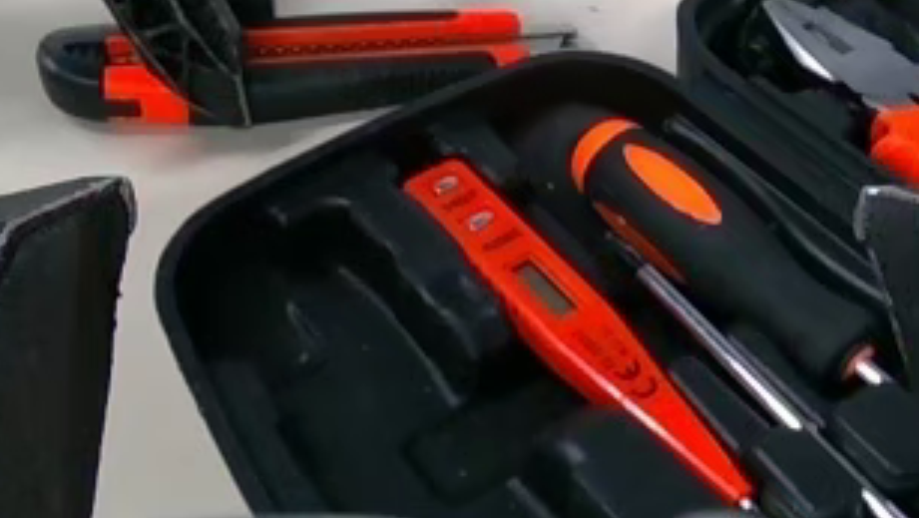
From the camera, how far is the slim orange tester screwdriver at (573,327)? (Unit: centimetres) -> That's 24.4 centimetres.
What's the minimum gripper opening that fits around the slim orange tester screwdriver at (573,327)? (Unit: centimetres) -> Looks like 1.8 centimetres.
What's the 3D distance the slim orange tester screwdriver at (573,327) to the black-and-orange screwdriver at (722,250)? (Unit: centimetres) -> My estimate is 3.8 centimetres.
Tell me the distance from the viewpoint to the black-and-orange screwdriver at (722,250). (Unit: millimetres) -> Depth: 256 millimetres.
